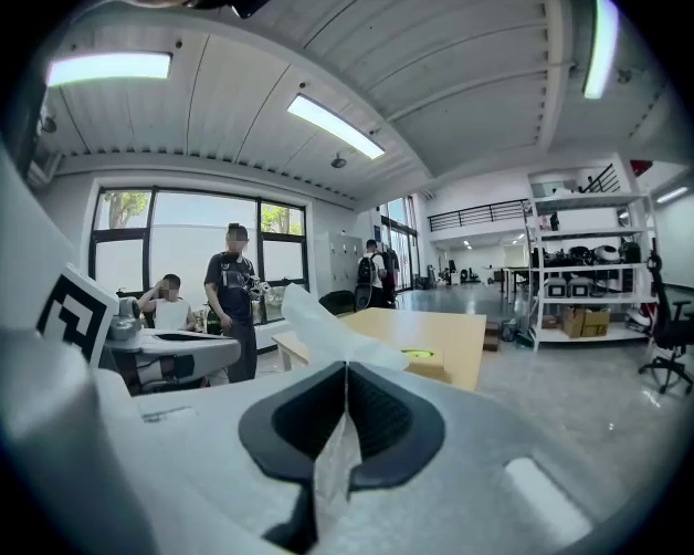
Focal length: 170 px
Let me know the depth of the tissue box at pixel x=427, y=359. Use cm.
It's 37.8 centimeters away.
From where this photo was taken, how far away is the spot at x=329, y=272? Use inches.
Roughly 102.5 inches.
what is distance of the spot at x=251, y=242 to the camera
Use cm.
Estimated at 232.3 centimeters.
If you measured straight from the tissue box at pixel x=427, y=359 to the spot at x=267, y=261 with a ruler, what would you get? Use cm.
The distance is about 261.5 centimeters.
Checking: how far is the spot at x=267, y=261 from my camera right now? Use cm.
About 249.9 centimeters from the camera.
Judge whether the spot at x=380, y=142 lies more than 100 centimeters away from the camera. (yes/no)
yes
